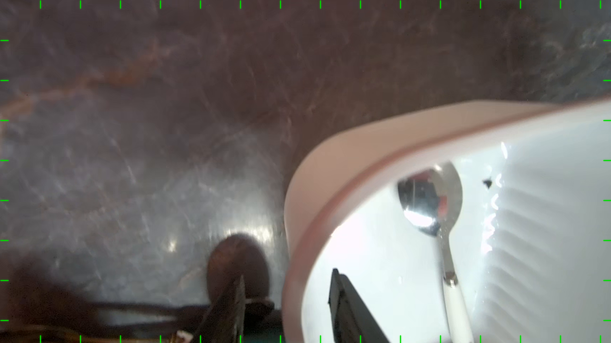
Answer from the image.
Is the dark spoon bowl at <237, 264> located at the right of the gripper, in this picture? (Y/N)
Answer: N
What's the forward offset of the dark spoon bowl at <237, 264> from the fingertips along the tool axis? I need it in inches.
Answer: 1.4
